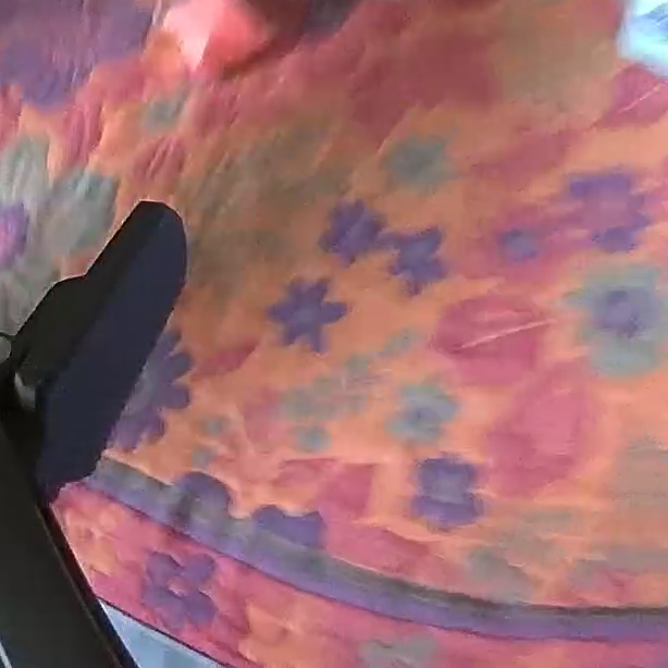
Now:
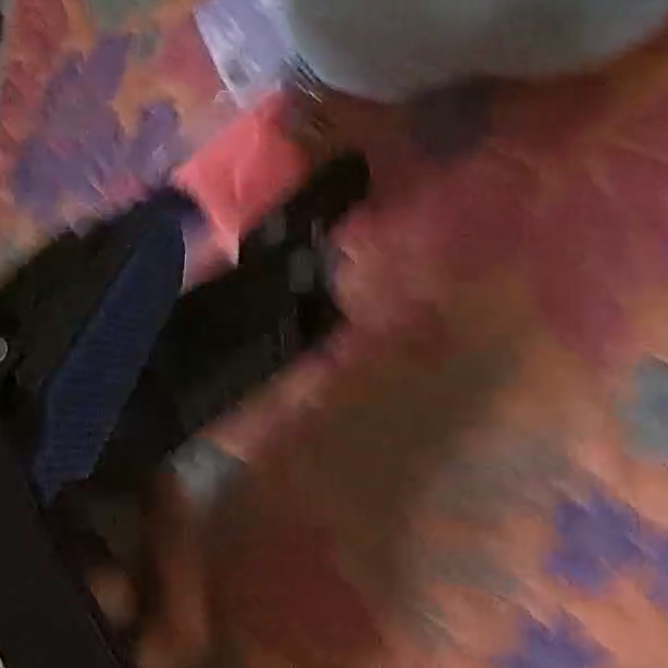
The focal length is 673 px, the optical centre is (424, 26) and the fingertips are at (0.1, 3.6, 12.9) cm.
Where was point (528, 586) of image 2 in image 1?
[303, 259]
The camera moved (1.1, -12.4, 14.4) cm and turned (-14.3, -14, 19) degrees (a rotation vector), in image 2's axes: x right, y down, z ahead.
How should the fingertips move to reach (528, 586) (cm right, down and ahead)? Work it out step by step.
In image 1: (303, 259)
Lens distortion: too large to triangulate
Depth by eye ≈ 13.4 cm
Right of the camera ≈ 2.8 cm
Down from the camera ≈ 15.2 cm
Offset = (right, down, depth) − fingertips = (2.8, 15.2, 13.4) − (0.1, 3.6, 12.9) = (2.7, 11.6, 0.5) cm
If I closed now, would that point be between the fingertips? no
